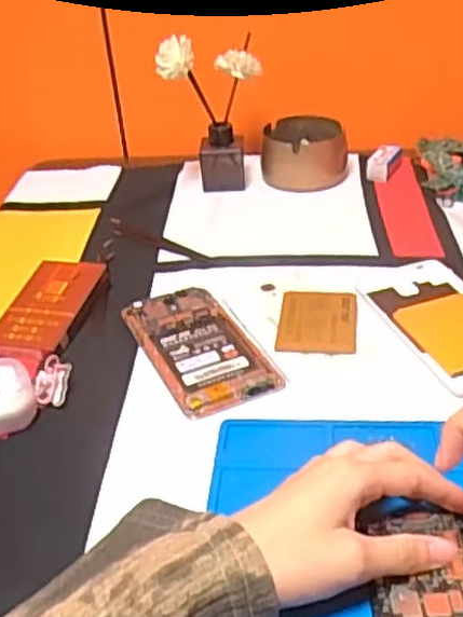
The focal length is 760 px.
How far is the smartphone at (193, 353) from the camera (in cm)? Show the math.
Edge pixels: (164, 294), (238, 405)
Physical size across the view ≈ 9.4 cm
Apparent size = √((238 - 164)² + (405 - 294)²) = 133 px
Depth = focal length · physical size / apparent size = 760 · 9.4 / 133 = 53.7 cm
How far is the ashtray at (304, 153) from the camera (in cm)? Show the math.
Edge pixels: (261, 155), (347, 155)
Physical size across the view ≈ 8.8 cm
Apparent size = 347 - 261 = 86 px
Depth = focal length · physical size / apparent size = 760 · 8.8 / 86 = 77.8 cm
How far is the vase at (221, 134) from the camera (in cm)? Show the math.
Edge pixels: (245, 39), (245, 187)
Physical size across the view ≈ 14.1 cm
Apparent size = 187 - 39 = 148 px
Depth = focal length · physical size / apparent size = 760 · 14.1 / 148 = 72.4 cm
